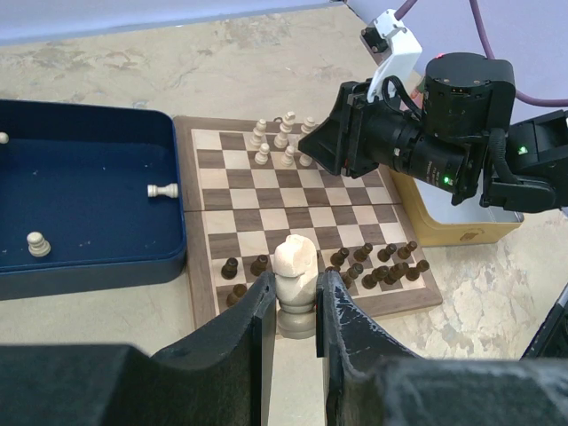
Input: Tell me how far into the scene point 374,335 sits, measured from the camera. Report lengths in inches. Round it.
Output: The depth is 3 inches.
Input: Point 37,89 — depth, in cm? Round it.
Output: The camera is 49 centimetres from point 37,89.
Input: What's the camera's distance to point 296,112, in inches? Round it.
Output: Point 296,112 sits about 24 inches away.
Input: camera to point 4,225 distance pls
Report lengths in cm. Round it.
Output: Around 39 centimetres.
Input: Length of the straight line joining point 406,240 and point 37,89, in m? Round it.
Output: roughly 0.49 metres
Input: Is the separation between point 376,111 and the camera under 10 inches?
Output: no
